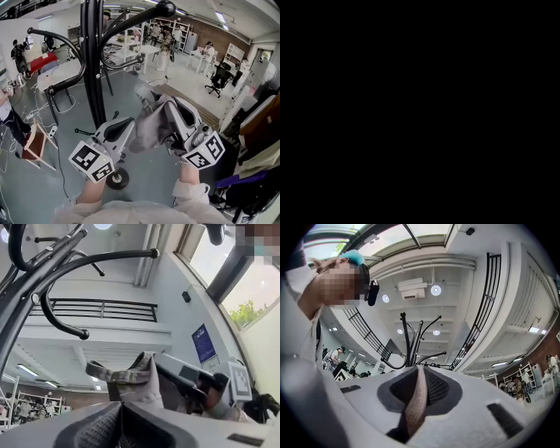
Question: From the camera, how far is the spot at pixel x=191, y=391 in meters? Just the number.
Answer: 0.16

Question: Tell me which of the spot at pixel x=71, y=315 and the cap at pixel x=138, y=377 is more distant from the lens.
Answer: spot at pixel x=71, y=315

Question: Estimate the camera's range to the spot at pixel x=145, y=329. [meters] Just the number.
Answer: 2.40

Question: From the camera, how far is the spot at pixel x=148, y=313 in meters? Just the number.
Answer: 3.11

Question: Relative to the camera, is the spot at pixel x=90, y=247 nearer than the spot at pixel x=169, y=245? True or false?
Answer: false

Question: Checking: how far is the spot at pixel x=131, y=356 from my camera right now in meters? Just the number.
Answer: 3.44

